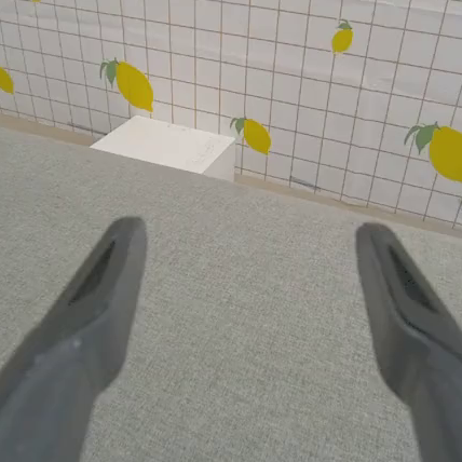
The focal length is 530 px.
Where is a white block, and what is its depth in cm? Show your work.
Location: (161, 143)
Endpoints: (113, 131), (234, 159)
Size in the image = sqrt((234 - 113)^2 + (159 - 131)^2) = 124 px
Physical size: about 24.0 cm
Depth = focal length * physical size / size in the image = 530 * 24.0 / 124 = 102.6 cm
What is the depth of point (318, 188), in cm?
97.7
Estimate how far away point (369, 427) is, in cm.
24.8
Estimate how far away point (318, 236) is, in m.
0.385
